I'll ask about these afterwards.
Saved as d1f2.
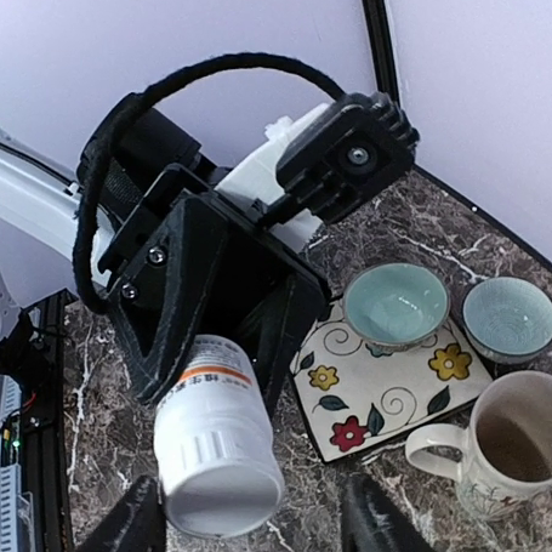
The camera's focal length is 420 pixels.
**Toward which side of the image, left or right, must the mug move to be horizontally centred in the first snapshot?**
Left.

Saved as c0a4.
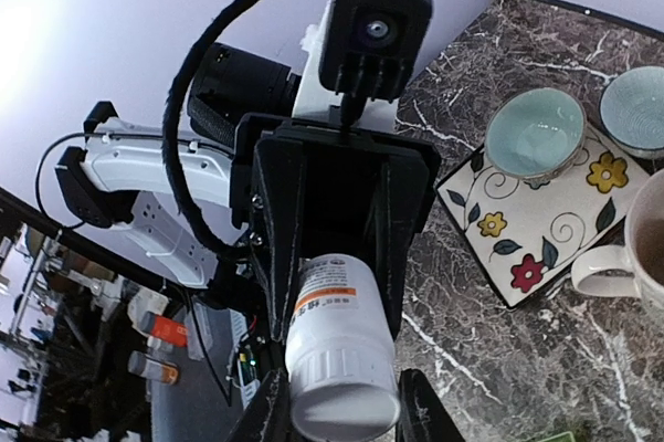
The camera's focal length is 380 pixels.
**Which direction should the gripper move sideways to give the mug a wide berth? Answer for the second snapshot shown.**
Left.

